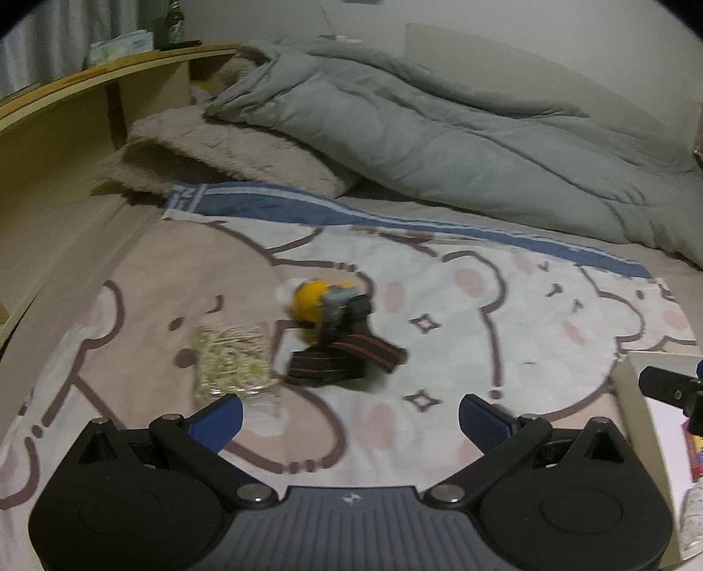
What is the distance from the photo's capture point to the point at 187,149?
1.485 ft

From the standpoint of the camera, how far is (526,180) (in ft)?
1.879

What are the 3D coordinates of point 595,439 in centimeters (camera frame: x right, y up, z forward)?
(7.3, -3.5, 7.3)

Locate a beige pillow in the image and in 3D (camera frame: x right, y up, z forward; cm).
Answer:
(229, 153), at (-20.4, 27.9, 47.3)

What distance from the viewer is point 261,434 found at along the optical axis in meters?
0.276

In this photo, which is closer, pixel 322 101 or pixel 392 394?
pixel 392 394

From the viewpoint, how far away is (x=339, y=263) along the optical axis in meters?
0.437

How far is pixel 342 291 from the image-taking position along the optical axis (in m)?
0.328

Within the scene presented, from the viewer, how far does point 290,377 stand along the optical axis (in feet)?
1.063

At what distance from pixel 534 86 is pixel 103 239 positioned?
1294 millimetres

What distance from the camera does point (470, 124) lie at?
618 mm

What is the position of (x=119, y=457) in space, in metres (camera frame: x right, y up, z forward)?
(-0.058, -0.035, 0.062)

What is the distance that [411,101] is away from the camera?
60.8cm

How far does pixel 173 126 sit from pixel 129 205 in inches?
7.68

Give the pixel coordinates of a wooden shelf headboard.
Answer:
[66,114]

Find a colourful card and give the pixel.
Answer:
(693,452)

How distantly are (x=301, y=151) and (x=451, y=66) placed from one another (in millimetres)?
732

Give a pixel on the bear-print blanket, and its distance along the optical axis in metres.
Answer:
(483, 307), 0.397 metres

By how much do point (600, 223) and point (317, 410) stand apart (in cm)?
74.5

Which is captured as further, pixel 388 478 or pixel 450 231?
pixel 450 231

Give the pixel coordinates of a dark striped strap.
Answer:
[338,333]

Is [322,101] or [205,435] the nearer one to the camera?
[205,435]
